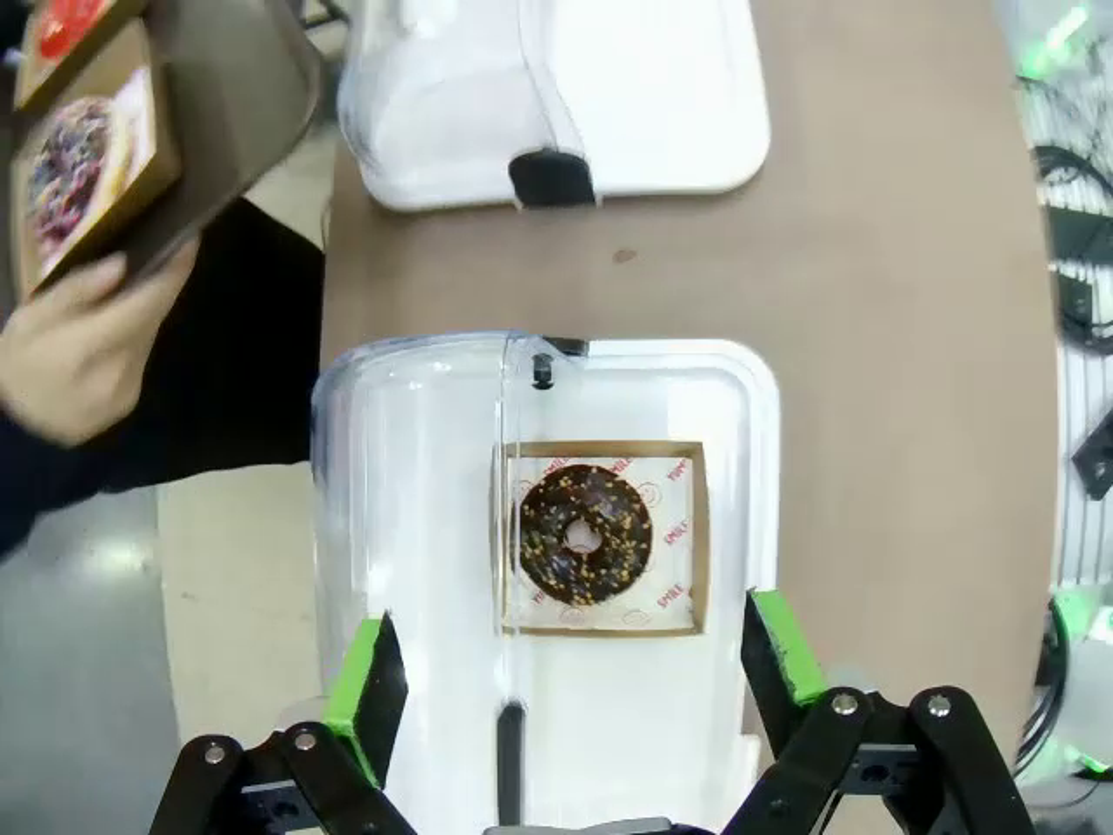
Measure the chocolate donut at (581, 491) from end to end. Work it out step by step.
Real span ≈ 9.3 cm
Edges: (586, 465), (586, 604)
Span in the image = 604 - 465 = 139 px
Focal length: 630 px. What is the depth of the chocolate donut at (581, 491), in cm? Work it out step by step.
Distance from the camera = focal length · real span / span in the image = 630 · 9.3 / 139 = 42.2 cm
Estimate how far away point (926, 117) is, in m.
0.40
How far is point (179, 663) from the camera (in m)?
1.51
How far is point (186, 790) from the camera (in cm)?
7.9
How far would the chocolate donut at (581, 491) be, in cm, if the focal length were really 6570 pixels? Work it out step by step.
Distance from the camera = focal length · real span / span in the image = 6570 · 9.3 / 139 = 439.6 cm
